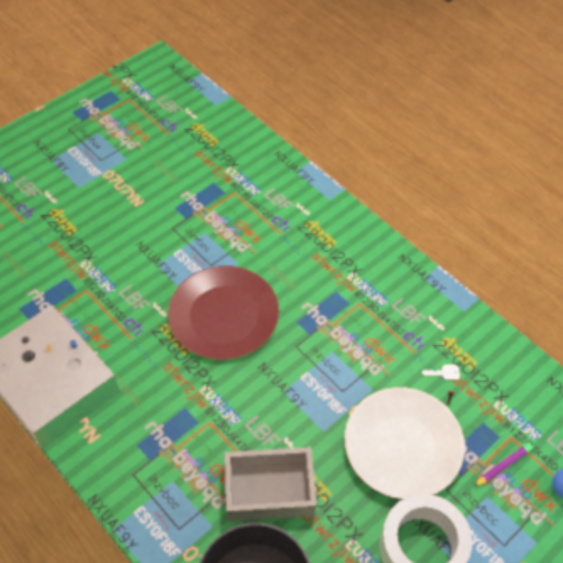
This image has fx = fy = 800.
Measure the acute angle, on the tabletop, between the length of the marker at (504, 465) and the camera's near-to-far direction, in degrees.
55
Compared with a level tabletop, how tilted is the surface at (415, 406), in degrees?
31
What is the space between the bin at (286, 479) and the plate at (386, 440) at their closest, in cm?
5
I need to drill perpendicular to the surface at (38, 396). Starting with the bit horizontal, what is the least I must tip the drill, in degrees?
90
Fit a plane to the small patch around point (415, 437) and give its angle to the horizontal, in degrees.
0
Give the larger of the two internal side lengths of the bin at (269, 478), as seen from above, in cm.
10
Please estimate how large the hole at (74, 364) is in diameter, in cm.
2
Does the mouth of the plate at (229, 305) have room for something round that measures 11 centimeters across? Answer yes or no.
Yes
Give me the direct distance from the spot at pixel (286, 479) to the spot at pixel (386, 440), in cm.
15
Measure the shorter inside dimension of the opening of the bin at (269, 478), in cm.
6
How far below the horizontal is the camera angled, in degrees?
55
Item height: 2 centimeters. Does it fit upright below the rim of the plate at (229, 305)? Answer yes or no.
No
